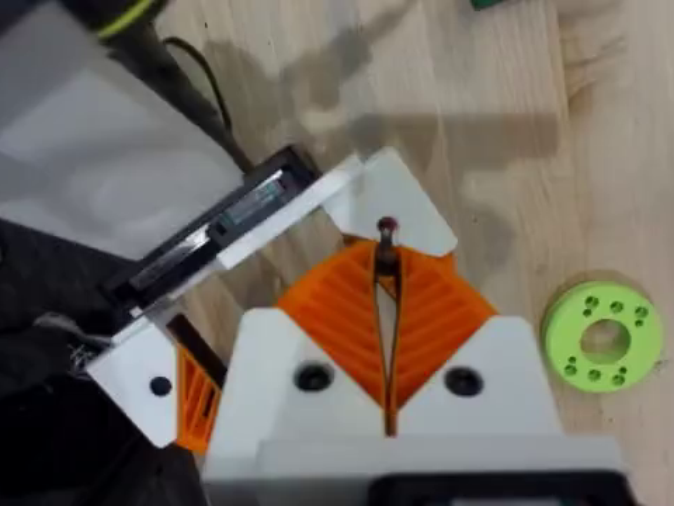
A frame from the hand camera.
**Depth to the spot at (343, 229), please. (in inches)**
8.9in

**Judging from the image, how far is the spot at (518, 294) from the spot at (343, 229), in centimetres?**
22.9cm

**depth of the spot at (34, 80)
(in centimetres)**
12.9cm

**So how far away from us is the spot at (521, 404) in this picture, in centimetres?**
12.8cm

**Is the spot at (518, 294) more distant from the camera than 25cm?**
Yes

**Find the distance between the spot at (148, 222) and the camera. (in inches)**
7.8in

